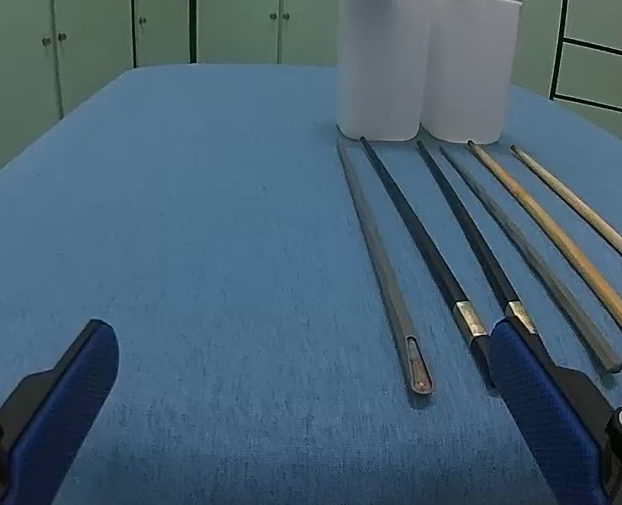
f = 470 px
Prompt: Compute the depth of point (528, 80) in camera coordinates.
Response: 160 centimeters.

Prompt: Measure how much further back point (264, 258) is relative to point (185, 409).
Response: 7 centimeters.

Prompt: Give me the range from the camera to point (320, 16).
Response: 178 centimeters.

